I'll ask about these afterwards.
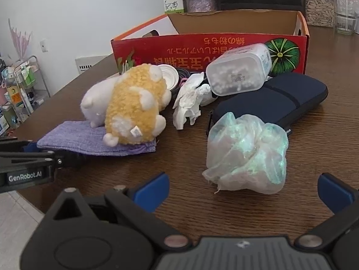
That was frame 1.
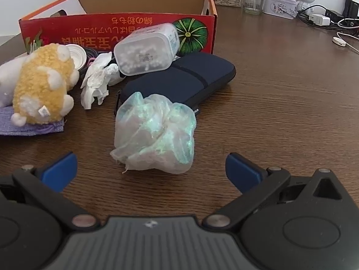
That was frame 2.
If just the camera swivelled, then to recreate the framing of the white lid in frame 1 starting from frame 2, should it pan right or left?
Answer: left
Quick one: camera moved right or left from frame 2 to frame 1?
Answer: left
